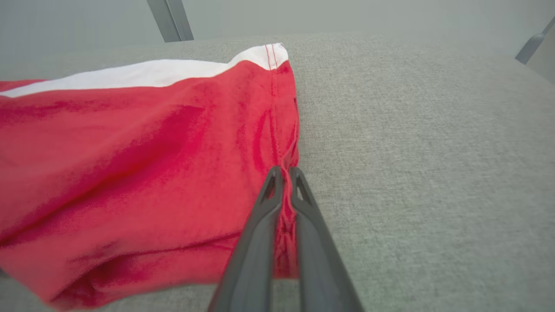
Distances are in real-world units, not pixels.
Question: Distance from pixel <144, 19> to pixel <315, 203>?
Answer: 62.3 centimetres

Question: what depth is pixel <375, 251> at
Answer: 9.7 centimetres

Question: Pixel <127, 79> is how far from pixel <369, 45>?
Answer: 22.9 centimetres

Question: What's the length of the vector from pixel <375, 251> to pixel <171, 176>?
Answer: 10.8 centimetres

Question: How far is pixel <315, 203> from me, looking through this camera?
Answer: 8.0 centimetres

